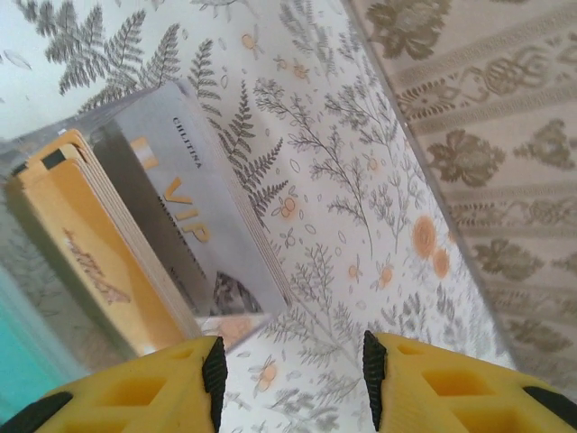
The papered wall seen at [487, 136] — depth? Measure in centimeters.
31.2 cm.
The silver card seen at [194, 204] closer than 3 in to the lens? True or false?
False.
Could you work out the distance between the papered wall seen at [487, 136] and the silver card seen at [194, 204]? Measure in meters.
0.292 m.
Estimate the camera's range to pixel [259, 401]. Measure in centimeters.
21.9 cm.
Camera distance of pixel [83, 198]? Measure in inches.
4.3 in.
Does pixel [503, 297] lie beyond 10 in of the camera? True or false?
True.
